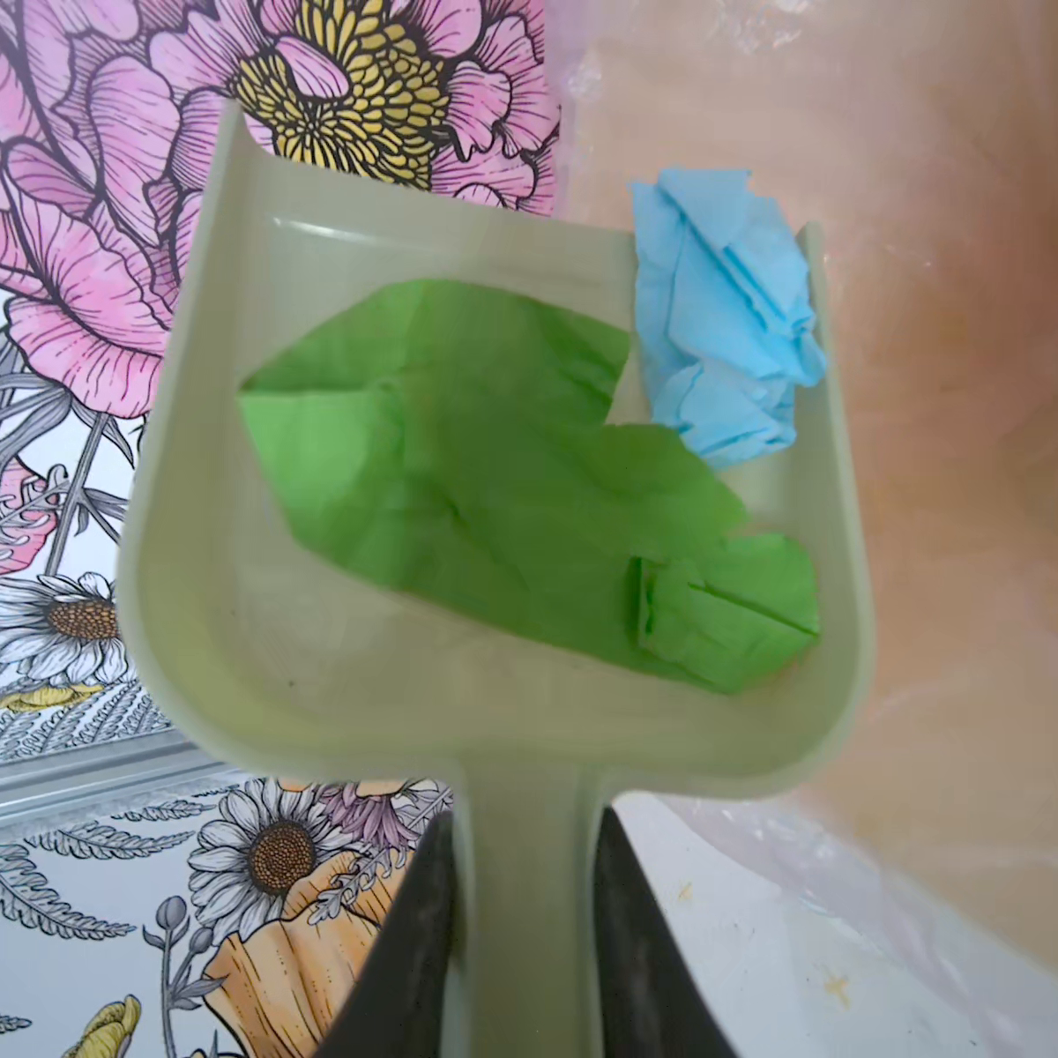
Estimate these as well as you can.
(1) What's the camera depth reading for the light blue scrap near (714, 310)?
Solution: 13 centimeters
(2) Does the light blue scrap near (714, 310) stretch wider than 6.8 centimeters? True or false?
Solution: false
(3) Give the true size of the light blue scrap near (714, 310) along its longest axis.
Solution: 6 centimeters
